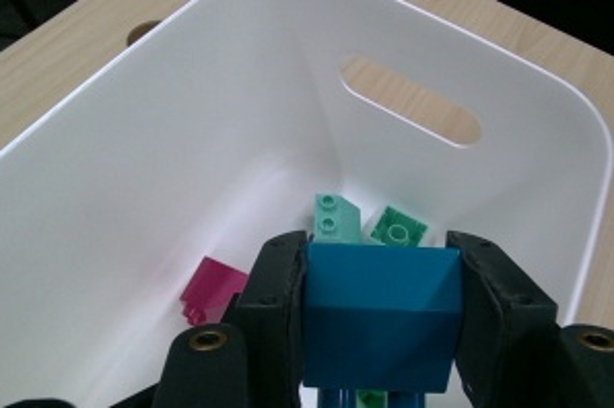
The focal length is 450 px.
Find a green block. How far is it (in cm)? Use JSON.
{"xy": [398, 231], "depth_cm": 29.4}
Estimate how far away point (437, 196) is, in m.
0.28
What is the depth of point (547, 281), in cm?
17.2
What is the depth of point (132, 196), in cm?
21.6
